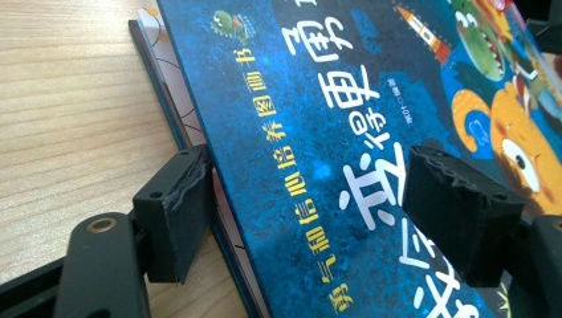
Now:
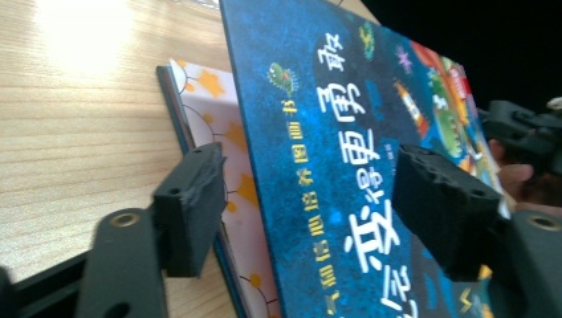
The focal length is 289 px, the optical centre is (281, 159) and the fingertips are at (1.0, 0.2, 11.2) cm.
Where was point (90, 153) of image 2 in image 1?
[41, 116]
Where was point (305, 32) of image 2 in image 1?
out of view
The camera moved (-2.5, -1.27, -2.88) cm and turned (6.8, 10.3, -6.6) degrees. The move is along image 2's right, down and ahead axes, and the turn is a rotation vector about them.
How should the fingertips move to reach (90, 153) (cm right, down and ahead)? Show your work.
Match in image 1: (41, 116)
Lens distortion: small
Without the rotation = (41, 116) rotated by (-6.8, -10.3, 6.6) degrees = (-51, 111)
Disparity in x = -51 - 90 = -141 px
Pixels from centre = -51 - 281 = -332 px
Depth = (focal length · move right - pixels from centre · move ahead) / disparity = (289 · (-2.5) - (-332) · (-2.88)) / (-141) = (-722.5 - 956.16) / (-141) = -1678.66 / (-141) = 11.9 cm
Right of the camera = (x - centre x) · depth / focal length = (90 - 281) · 11.9 / 289 = -7.9 cm
Down from the camera = (y - centre y) · depth / focal length = (153 - 159) · 11.9 / 289 = -0.2 cm
From the fingertips = (right, down, depth) - fingertips = (-7.9, -0.2, 11.9) - (1.0, 0.2, 11.2) = (-8.9, -0.4, 0.7) cm
Would the fingertips close on that exact spot? no
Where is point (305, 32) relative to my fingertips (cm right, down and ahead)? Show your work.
Match in image 1: out of view, so can't triangulate
Estimated depth ≈ 15.0 cm
Right of the camera = (x - centre x) · depth / focal length = (305 - 281) · 15.0 / 289 = 1.2 cm
Down from the camera = (y - centre y) · depth / focal length = (32 - 159) · 15.0 / 289 = -6.6 cm
From the fingertips = (right, down, depth) - fingertips = (1.2, -6.6, 15.0) - (1.0, 0.2, 11.2) = (0.2, -6.8, 3.8) cm
Would the fingertips close on that exact spot? no
